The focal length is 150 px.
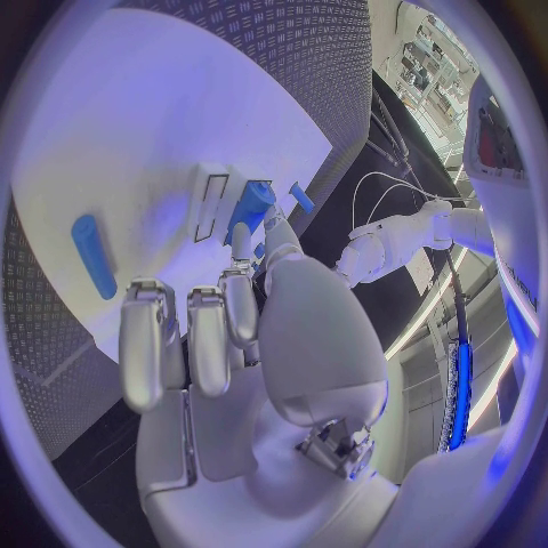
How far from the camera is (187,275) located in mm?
172

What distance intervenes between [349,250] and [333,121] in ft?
0.682

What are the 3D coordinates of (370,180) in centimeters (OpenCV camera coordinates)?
(48.3, -35.2, 59.1)

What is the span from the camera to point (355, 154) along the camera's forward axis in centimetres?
46.6

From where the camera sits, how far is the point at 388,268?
310 millimetres

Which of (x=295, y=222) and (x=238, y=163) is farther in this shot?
(x=295, y=222)

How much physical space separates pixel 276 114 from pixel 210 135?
0.065m

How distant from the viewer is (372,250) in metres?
0.295

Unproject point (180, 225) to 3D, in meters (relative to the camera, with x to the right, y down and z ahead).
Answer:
(-0.072, -0.032, 0.113)

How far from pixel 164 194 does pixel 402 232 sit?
17.83 inches

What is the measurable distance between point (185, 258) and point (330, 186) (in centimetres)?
52.8

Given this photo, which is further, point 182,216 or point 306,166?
point 306,166

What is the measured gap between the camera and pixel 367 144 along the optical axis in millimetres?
506

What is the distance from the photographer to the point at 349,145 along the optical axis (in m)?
0.337

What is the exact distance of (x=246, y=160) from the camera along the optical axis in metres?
0.122

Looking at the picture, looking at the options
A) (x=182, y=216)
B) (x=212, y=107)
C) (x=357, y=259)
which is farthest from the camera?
(x=357, y=259)

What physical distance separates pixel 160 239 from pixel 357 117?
392 mm

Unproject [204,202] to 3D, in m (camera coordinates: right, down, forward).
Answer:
(-0.047, -0.042, 0.104)

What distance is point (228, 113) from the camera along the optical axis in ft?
0.257

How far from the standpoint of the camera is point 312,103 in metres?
0.127

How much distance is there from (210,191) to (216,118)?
4.1 centimetres

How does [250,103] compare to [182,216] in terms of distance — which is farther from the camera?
[182,216]

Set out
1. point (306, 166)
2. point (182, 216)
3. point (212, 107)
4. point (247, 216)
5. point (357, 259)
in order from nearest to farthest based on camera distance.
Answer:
point (212, 107) < point (182, 216) < point (247, 216) < point (306, 166) < point (357, 259)
